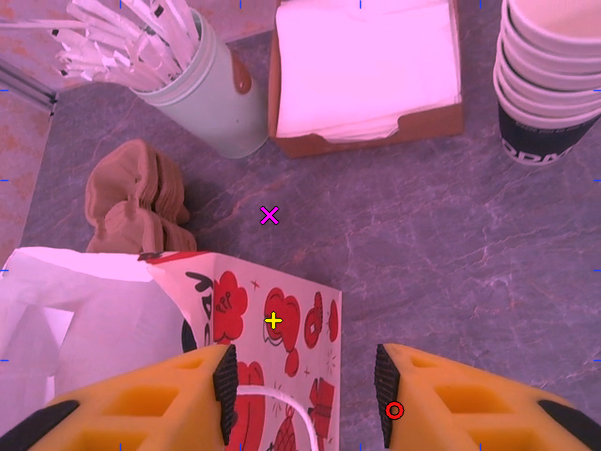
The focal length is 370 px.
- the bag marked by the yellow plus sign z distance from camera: 25.7 cm
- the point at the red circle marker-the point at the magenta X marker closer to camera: the point at the red circle marker
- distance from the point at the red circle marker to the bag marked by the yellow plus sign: 18.7 cm
